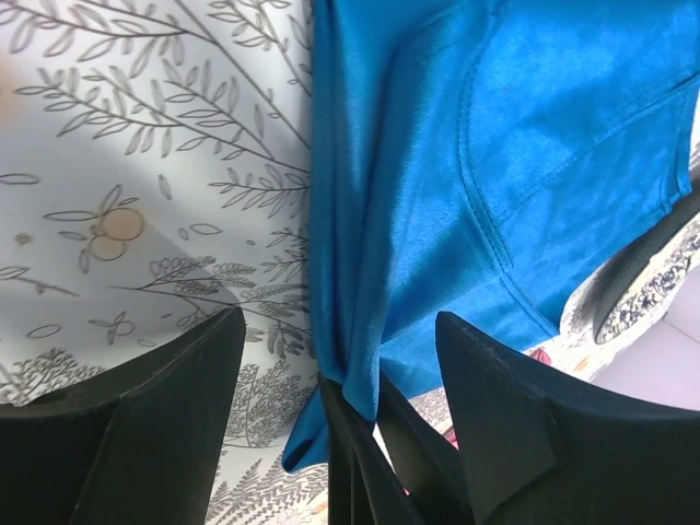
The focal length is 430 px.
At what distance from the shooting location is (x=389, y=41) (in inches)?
4.46

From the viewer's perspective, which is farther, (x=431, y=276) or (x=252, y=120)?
(x=431, y=276)

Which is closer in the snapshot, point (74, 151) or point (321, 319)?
point (74, 151)

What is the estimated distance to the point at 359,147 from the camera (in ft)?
0.410

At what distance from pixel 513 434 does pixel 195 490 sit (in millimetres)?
76

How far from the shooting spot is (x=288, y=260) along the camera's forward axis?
0.148 meters

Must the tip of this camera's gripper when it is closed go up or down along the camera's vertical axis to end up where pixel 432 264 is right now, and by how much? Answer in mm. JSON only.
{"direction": "up", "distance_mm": 19}

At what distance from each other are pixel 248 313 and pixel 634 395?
941 mm

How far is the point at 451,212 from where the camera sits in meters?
0.173

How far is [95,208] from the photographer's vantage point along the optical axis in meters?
0.101

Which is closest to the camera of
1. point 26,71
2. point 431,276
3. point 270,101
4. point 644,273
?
point 26,71

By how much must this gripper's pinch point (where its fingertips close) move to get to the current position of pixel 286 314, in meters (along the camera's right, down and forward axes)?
(-0.020, 0.001, 0.017)

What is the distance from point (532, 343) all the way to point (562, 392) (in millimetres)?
275

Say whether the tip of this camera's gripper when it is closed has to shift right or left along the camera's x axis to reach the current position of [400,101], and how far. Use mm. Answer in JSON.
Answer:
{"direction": "right", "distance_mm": 18}

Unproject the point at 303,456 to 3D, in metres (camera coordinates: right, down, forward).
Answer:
(-0.020, 0.098, 0.220)

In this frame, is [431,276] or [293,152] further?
[431,276]

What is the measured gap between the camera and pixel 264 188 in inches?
4.88

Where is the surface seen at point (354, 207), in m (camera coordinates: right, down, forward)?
(0.004, -0.019, 0.137)

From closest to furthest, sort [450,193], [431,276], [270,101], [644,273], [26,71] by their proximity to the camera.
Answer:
[26,71]
[270,101]
[450,193]
[431,276]
[644,273]

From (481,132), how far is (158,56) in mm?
113

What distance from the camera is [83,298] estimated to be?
0.114 metres

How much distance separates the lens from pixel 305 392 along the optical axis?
0.214 m

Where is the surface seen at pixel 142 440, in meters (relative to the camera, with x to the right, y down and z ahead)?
(-0.036, 0.031, 0.076)

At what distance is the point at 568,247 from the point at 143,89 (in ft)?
0.920

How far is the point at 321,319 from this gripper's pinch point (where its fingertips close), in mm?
17

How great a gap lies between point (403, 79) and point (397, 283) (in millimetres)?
89

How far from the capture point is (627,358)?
2.833 ft
